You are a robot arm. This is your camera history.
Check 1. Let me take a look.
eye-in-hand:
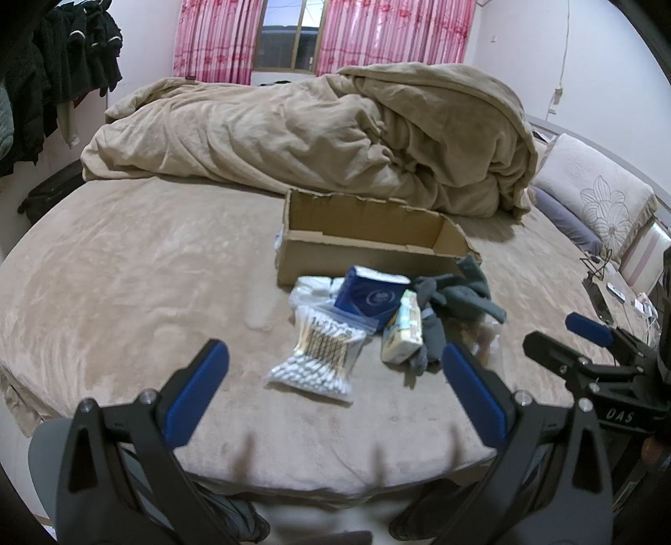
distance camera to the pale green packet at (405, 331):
8.7 in.
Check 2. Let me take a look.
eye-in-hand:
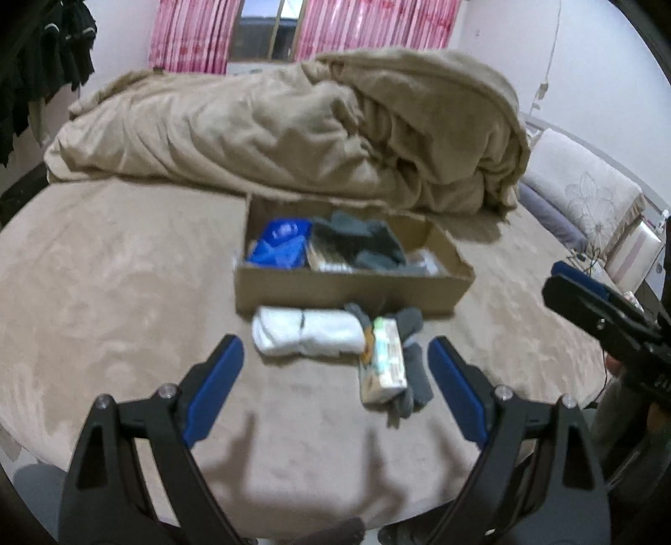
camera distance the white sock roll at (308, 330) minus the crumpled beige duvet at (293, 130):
-5.9 in.
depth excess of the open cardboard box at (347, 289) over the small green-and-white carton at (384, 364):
1.7 in.
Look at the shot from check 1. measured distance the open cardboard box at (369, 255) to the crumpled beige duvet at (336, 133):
10.9 in.
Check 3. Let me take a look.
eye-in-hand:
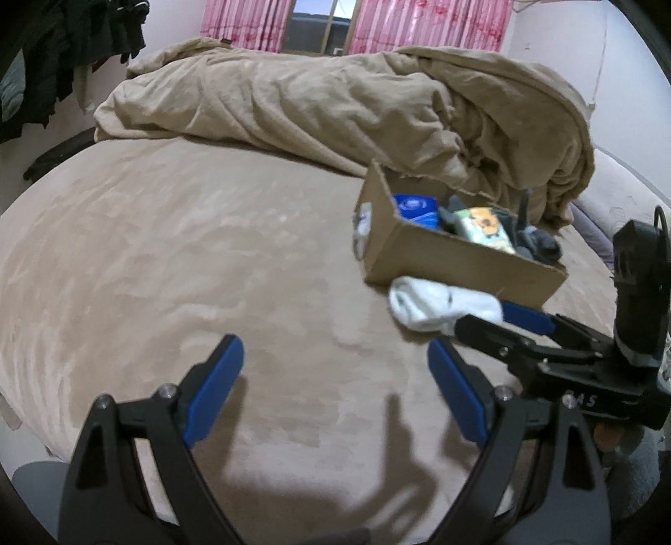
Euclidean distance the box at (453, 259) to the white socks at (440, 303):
1.6 in.
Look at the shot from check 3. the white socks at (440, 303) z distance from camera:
6.7 in.
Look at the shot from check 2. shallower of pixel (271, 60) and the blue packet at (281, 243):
The blue packet at (281, 243).
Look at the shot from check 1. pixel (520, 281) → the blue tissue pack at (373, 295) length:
14.4 in.
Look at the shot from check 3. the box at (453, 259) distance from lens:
7.4 in.
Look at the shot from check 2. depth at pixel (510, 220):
27.8 in.
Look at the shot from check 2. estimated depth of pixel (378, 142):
17.4 in.
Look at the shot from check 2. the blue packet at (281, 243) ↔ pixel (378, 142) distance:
12.5 in.
